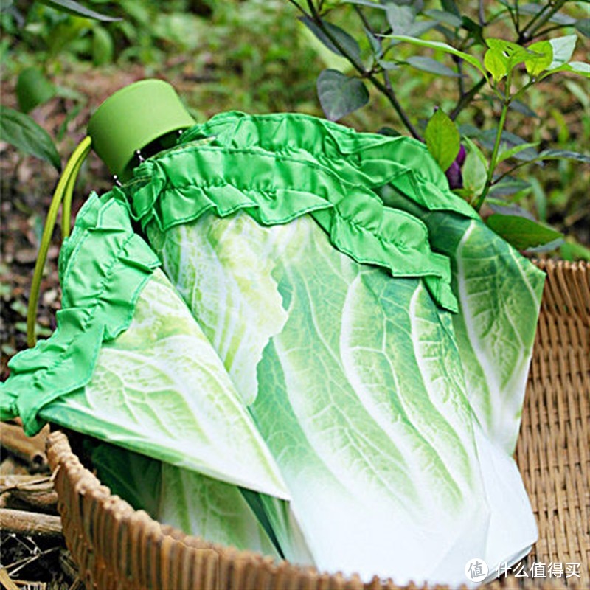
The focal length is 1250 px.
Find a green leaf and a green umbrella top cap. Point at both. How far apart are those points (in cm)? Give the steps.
Green leaf: at (442, 48), depth ≈ 69.5 cm
Green umbrella top cap: at (136, 122), depth ≈ 73.8 cm
Offset across the image ≈ 17.9 cm
Depth offset = 73.8 − 69.5 = 4.3 cm
Total distance = √(offset across the image² + depth offset²) = √(17.9² + 4.3²) = 18.4 cm
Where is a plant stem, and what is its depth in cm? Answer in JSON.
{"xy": [495, 145], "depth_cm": 76.6}
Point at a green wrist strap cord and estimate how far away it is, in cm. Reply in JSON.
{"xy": [50, 223], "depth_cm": 73.1}
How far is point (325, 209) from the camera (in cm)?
72.2
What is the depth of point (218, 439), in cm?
62.8
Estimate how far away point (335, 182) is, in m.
0.730
